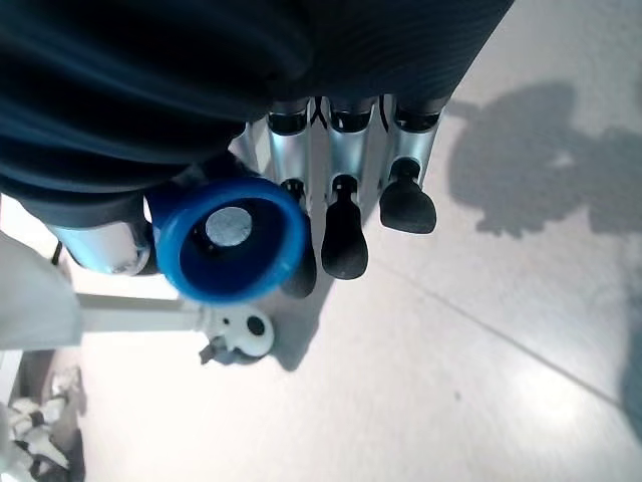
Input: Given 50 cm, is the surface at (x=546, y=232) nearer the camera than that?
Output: Yes
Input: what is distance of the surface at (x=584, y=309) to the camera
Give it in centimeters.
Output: The depth is 35.0 cm.
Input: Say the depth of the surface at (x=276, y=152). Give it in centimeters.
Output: Maybe 13.8 cm.
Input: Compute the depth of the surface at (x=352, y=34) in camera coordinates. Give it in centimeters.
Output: Roughly 7.1 cm from the viewpoint.
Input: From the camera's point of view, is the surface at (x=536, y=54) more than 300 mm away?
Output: Yes
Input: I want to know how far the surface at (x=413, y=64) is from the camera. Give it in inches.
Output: Roughly 3.3 in from the viewpoint.
